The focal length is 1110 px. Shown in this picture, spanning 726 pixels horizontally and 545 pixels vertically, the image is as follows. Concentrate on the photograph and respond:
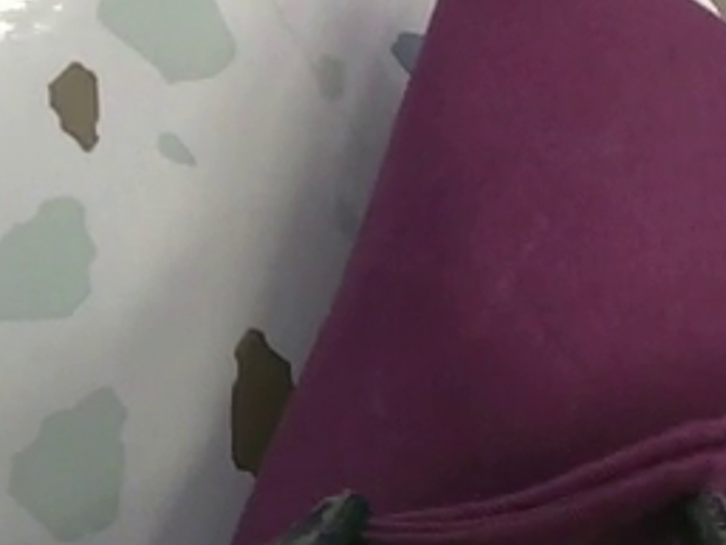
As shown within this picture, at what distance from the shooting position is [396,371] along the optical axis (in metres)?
0.165

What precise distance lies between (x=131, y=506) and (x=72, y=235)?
4.5cm

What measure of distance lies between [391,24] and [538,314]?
3.12 inches

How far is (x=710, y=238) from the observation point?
0.169 metres

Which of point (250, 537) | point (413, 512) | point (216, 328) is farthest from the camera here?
point (216, 328)

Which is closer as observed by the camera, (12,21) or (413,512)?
(413,512)

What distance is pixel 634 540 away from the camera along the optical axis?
5.68 inches

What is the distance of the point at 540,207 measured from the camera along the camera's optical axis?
165mm

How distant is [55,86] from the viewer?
0.186 metres

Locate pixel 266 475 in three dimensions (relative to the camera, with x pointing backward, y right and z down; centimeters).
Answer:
(-17.4, -1.4, 3.1)

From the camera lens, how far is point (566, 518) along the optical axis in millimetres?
140

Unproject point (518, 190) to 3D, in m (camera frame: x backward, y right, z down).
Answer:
(-0.166, 0.024, -0.012)

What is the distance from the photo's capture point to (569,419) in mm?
159

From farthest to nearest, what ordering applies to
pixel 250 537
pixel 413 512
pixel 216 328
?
pixel 216 328
pixel 250 537
pixel 413 512

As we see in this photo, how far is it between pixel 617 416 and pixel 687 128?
0.158ft

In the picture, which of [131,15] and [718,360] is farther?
[131,15]

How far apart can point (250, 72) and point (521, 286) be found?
0.225ft

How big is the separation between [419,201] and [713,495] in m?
0.064

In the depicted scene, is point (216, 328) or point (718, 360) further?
point (216, 328)

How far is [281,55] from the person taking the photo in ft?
0.673

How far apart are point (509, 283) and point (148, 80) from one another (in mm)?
72

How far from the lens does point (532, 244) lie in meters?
0.164

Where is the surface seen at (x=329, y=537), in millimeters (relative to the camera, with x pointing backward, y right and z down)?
(-127, -4, 30)
